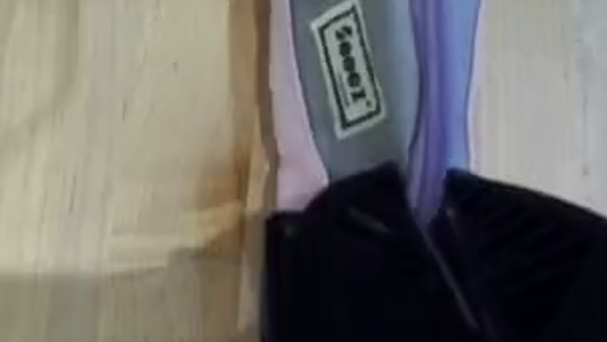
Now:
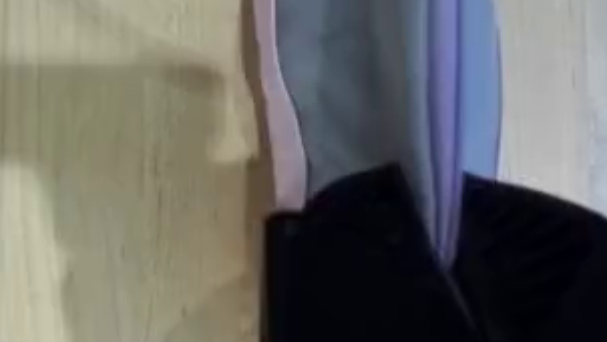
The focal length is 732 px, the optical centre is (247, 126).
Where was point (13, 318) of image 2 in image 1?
[19, 36]
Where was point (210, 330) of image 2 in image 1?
[198, 84]
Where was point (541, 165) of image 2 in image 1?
[526, 5]
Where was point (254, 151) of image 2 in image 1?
out of view
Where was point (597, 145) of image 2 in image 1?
out of view
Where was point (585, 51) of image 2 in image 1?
out of view
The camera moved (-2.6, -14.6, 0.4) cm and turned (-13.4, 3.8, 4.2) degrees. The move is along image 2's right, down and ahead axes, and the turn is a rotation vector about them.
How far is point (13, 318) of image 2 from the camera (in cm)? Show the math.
Match in image 1: (19, 36)
Lens distortion: small
With the camera's turn undone = (19, 36) rotated by (13.4, -3.8, -4.2) degrees = (-64, -130)
Shift in y = -130 − 318 = -448 px
Pixels from centre = -130 − 126 = -256 px
Depth = (focal length × move down − pixels from centre × move ahead) / shift = (732 × (-14.6) − (-256) × 0.4) / (-448) = (-10687.2 − (-102.4)) / (-448) = -10584.8 / (-448) = 23.6 cm
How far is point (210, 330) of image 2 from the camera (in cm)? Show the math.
Match in image 1: (198, 84)
Lens distortion: small
With the camera's turn undone = (198, 84) rotated by (13.4, -3.8, -4.2) degrees = (136, -88)
Shift in y = -88 − 330 = -418 px
Pixels from centre = -88 − 126 = -214 px
Depth = (focal length × move down − pixels from centre × move ahead) / shift = (732 × (-14.6) − (-214) × 0.4) / (-418) = (-10687.2 − (-85.6)) / (-418) = -10601.6 / (-418) = 25.4 cm
